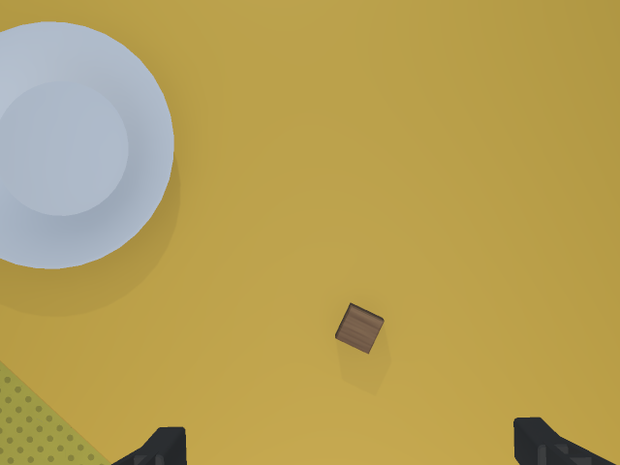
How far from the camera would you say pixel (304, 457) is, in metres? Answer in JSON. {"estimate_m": 0.367}
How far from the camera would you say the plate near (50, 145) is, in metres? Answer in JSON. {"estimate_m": 0.375}
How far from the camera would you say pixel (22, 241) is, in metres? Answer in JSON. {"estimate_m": 0.366}
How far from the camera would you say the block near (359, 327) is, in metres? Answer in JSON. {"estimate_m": 0.349}
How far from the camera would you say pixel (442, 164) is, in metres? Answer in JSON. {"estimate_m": 0.362}
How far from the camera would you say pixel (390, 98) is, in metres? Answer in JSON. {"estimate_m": 0.365}
